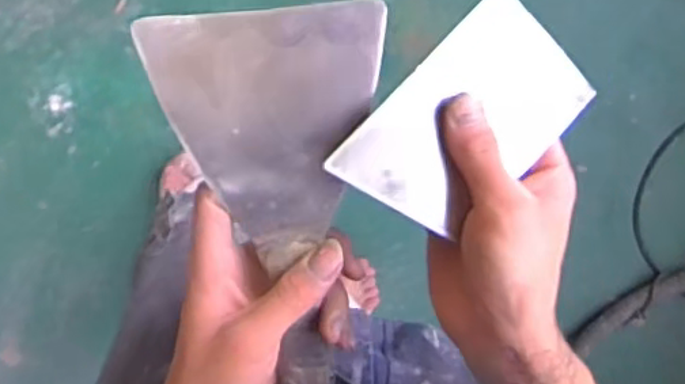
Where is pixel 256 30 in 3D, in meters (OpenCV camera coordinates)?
(-0.040, -0.076, 0.373)

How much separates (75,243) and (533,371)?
1208 millimetres

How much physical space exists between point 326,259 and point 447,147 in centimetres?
8.5

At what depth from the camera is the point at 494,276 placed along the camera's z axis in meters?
0.367

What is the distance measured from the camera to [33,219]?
1.449 m

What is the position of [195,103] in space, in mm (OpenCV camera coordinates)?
(-70, -42, 384)

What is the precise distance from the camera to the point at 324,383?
444 millimetres

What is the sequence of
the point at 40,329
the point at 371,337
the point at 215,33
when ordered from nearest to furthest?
the point at 215,33, the point at 371,337, the point at 40,329

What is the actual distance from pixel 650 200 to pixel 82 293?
106.4 centimetres

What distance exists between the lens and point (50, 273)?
1442 millimetres

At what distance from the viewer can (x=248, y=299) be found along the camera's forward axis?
41.0 centimetres

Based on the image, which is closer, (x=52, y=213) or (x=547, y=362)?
(x=547, y=362)

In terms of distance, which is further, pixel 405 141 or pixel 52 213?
pixel 52 213

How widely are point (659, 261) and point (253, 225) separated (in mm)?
1252

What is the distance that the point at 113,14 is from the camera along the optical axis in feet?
4.801

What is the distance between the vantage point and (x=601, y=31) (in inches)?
58.95

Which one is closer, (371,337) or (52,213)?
(371,337)

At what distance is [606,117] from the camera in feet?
4.881

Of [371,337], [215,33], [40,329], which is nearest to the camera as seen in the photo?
[215,33]

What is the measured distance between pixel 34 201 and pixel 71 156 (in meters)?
0.102

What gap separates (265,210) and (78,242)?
112.9cm

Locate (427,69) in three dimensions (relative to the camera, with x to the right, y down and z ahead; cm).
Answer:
(4.2, -6.0, 38.7)

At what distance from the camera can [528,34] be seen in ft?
1.284
